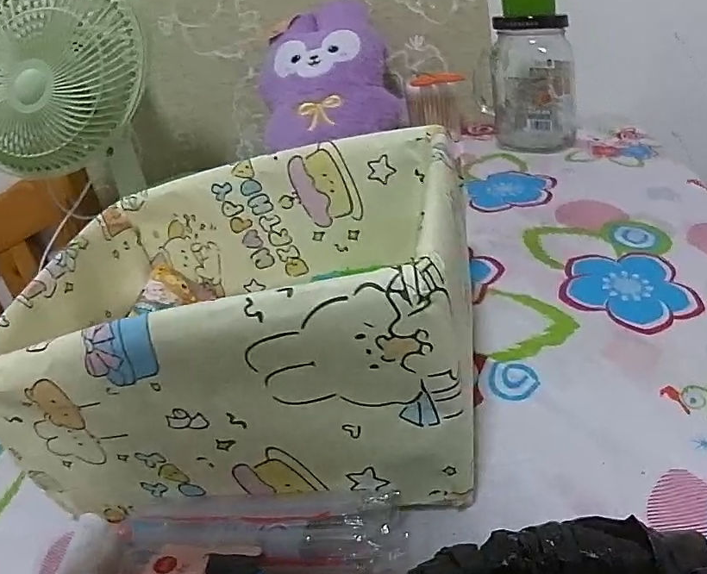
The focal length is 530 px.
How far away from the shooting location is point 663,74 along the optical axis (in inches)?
21.38

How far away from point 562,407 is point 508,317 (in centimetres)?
7.0

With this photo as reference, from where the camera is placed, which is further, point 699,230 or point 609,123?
point 609,123

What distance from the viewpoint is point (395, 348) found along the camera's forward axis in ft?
0.45

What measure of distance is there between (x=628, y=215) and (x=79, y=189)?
677mm

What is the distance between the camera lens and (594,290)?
0.27 metres

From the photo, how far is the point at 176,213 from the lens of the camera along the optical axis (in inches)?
11.30

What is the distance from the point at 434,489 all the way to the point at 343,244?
0.485ft

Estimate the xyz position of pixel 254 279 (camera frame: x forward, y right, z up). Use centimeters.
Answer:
(29.7, -5.5, 0.6)

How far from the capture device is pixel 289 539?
0.15 meters

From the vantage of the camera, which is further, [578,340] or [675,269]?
[675,269]

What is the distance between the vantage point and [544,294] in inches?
10.85

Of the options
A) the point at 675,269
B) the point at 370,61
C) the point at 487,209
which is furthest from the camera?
the point at 370,61

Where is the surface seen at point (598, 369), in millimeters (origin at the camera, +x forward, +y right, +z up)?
(216, 108, -34)

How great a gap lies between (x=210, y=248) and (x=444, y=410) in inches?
7.48

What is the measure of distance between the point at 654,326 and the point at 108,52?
1.586 ft

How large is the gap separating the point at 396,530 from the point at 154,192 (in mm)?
222

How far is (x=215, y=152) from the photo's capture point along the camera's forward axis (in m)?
0.67

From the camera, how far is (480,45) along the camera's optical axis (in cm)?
57.1

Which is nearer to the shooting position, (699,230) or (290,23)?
(699,230)

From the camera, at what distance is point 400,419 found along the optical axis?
150mm

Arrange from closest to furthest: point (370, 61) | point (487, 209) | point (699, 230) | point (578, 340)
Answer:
1. point (578, 340)
2. point (699, 230)
3. point (487, 209)
4. point (370, 61)

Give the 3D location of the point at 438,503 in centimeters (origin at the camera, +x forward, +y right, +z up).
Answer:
(17.8, 2.9, -7.7)
